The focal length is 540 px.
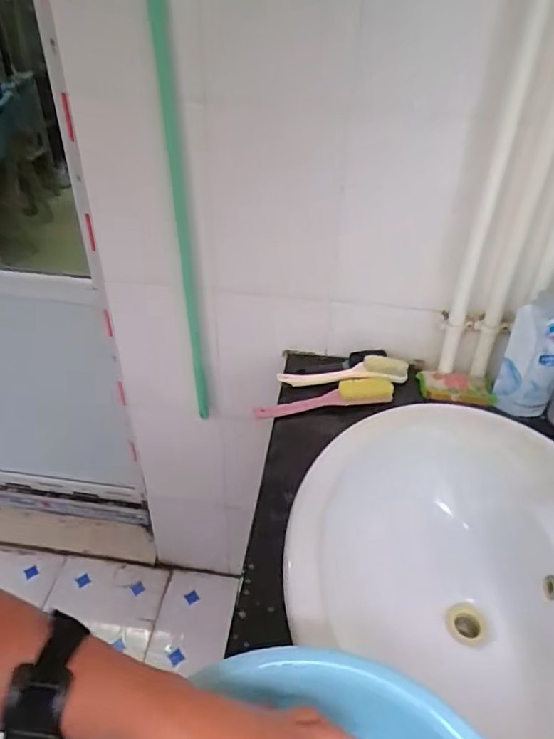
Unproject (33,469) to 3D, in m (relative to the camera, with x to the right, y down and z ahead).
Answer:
(-0.692, 0.284, 1.538)

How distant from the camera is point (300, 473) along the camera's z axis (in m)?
0.752

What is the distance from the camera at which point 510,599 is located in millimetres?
727

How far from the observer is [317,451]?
782mm

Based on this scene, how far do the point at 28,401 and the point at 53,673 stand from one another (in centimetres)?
116.7

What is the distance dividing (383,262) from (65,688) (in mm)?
733

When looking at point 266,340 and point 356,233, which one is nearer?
point 356,233

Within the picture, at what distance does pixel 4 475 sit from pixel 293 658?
4.509 feet

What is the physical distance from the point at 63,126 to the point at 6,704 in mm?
999

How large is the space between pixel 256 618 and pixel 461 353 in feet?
1.708

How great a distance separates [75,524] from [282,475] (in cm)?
101.9

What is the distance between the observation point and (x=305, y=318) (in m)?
0.955

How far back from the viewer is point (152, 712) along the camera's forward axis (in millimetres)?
339

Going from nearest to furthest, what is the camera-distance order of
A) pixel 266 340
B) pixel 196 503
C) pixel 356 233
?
pixel 356 233 → pixel 266 340 → pixel 196 503

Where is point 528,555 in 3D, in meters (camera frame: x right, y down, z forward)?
(0.335, 0.248, 0.722)

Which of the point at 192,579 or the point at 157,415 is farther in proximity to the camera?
the point at 192,579

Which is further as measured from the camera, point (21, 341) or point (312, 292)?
point (21, 341)

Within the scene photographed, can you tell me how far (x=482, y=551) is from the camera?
29.25 inches

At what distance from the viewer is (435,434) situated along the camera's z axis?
794mm

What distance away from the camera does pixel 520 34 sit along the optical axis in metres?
0.602

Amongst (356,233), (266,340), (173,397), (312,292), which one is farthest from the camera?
(173,397)

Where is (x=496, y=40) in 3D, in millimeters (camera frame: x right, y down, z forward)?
(246, -369, 607)

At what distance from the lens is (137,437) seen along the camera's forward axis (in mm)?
1361
